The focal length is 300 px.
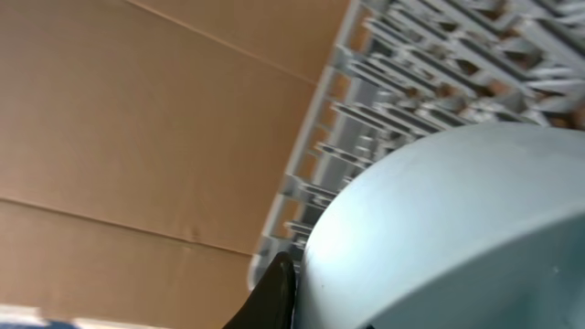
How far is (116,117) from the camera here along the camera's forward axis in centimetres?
51.5

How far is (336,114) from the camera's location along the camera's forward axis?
0.424 m

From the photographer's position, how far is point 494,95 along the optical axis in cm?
25.9

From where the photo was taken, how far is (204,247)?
1.999ft

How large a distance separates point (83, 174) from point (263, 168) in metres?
0.323

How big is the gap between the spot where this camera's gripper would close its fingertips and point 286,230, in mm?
348

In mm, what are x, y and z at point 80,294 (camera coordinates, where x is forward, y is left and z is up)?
(564, 410, -249)

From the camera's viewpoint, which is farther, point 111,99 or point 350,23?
point 111,99

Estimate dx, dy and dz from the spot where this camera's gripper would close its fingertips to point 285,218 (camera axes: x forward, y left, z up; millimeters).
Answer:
(338, 12, -44)

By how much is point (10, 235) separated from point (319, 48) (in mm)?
649

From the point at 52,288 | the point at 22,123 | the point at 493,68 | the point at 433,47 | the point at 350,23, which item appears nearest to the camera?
the point at 493,68

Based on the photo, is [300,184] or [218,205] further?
[218,205]

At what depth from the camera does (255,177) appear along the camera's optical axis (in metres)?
0.606

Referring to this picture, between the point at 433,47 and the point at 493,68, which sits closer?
the point at 493,68

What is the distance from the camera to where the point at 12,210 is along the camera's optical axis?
50.3cm

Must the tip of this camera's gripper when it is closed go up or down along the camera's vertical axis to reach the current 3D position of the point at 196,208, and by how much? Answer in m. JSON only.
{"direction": "down", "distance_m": 0.052}

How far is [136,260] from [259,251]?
0.976ft

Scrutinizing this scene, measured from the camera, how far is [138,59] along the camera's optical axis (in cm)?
50.5

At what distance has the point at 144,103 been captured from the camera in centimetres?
52.3

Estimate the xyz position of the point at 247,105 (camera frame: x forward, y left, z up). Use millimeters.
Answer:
(570, 90, 115)

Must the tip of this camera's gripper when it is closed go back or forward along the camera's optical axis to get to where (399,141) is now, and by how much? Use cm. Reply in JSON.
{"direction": "forward", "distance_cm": 26.3}

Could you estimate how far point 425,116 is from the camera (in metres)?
0.217

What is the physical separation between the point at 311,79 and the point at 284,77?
5.4 cm

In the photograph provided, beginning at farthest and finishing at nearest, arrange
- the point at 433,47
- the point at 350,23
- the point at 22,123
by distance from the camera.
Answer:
the point at 22,123, the point at 350,23, the point at 433,47

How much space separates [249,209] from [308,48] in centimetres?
34.3

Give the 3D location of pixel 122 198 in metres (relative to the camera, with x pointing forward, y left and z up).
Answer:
(0.547, 0.320, -0.062)

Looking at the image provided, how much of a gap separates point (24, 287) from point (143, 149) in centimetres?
33.1
